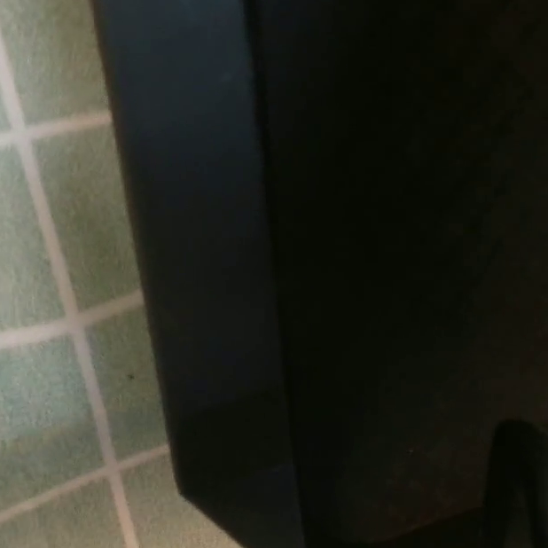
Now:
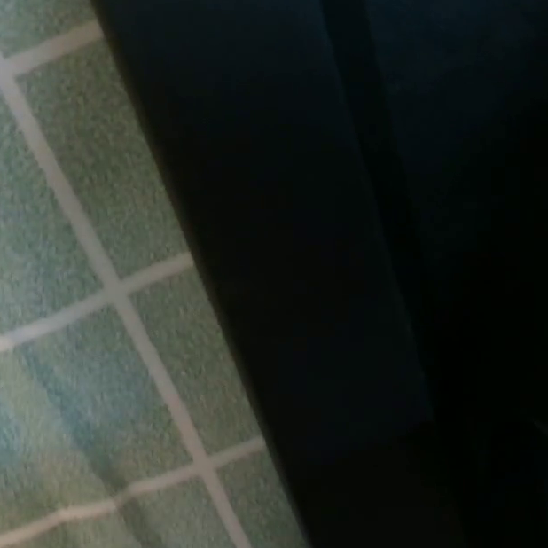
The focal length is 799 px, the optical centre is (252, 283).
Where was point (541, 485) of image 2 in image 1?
on the gripper
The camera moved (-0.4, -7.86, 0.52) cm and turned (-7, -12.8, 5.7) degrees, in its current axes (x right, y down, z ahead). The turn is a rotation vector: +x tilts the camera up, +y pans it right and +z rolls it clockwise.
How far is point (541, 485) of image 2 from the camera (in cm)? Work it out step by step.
In image 1: it moves with the camera, so can't triangulate
Depth: about 9.7 cm
